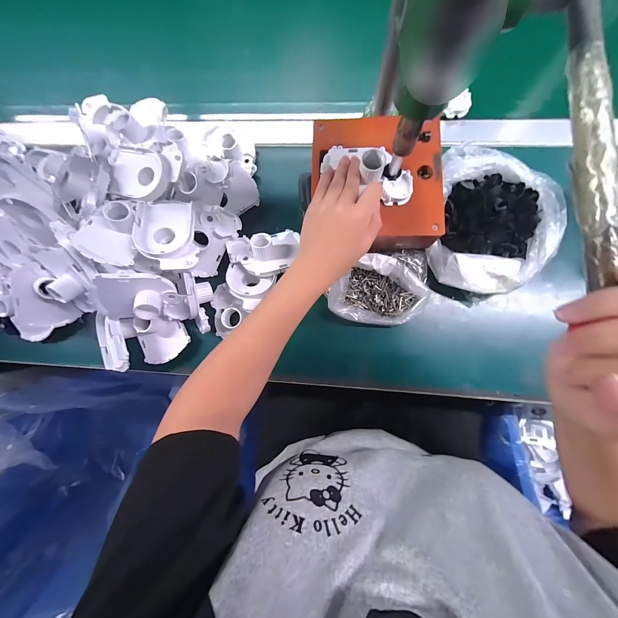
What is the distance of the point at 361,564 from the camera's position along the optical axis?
0.198m

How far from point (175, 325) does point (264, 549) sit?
0.274 meters

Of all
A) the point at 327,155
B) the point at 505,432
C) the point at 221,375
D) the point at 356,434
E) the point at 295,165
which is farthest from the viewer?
the point at 505,432

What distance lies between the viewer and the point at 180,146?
0.356m

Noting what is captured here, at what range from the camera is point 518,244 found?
1.058ft

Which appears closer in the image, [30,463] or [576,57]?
[576,57]

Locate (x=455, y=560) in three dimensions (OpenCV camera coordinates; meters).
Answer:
(0.102, 0.175, 0.183)

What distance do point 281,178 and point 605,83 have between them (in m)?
0.335

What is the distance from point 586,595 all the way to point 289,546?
0.188 metres

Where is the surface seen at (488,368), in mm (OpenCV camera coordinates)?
(233, 77, 340)

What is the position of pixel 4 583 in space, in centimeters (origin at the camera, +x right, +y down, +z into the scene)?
(-57.4, 51.6, 49.5)

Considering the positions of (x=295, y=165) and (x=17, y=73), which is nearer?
(x=295, y=165)

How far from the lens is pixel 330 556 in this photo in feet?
0.632

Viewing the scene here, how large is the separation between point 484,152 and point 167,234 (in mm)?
418

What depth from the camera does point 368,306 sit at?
355 millimetres

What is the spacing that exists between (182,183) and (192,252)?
0.317 feet

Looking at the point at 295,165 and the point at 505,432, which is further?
the point at 505,432

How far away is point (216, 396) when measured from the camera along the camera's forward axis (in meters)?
0.267

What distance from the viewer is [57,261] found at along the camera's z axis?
31.9 centimetres

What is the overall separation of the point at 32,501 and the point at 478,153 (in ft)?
3.529

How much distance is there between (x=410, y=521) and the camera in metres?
0.212

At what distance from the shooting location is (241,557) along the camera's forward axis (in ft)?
0.601

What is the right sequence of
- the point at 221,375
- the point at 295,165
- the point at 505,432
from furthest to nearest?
the point at 505,432, the point at 295,165, the point at 221,375
